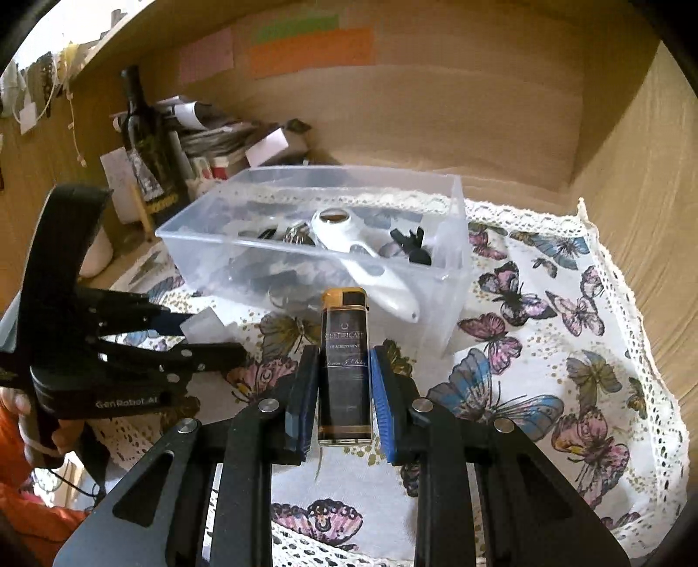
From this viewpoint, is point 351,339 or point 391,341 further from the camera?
point 391,341

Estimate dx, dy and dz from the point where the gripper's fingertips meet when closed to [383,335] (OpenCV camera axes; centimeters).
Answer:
(2.9, -0.3, 6.3)

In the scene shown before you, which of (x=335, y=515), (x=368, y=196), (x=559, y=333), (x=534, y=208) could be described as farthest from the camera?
(x=534, y=208)

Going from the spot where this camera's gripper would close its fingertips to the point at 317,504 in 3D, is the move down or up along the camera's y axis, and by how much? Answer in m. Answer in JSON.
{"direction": "down", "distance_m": 0.080}

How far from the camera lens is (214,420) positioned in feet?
0.490

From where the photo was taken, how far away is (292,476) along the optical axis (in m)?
0.123

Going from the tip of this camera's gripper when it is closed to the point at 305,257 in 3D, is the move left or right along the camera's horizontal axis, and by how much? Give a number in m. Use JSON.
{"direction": "left", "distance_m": 0.024}

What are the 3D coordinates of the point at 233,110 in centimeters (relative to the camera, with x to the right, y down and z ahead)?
(-19.7, -32.0, 37.6)

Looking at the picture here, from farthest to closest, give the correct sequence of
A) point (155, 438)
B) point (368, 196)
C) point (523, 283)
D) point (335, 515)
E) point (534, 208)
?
1. point (534, 208)
2. point (368, 196)
3. point (523, 283)
4. point (155, 438)
5. point (335, 515)

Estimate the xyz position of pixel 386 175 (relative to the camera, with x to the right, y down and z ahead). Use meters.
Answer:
(0.045, -0.116, 0.258)

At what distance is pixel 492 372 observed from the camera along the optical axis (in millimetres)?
162

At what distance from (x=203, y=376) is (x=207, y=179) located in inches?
12.22

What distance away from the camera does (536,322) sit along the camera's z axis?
18.6cm

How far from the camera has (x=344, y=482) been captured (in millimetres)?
120

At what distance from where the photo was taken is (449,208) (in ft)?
0.833

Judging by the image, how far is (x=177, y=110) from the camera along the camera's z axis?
27.2 cm

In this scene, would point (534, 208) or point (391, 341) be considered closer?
point (391, 341)

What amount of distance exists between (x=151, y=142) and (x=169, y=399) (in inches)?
13.96

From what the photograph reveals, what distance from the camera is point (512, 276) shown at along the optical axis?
0.230 m

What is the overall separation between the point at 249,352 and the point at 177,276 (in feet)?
0.502

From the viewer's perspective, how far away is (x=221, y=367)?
0.158 meters

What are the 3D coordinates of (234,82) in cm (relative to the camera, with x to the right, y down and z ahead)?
(-19.0, -35.9, 33.6)

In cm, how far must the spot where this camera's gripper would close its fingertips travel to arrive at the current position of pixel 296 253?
7.2

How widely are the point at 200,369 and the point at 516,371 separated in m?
0.213

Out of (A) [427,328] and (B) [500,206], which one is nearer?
(A) [427,328]

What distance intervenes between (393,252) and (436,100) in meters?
0.242

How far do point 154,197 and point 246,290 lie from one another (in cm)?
26.1
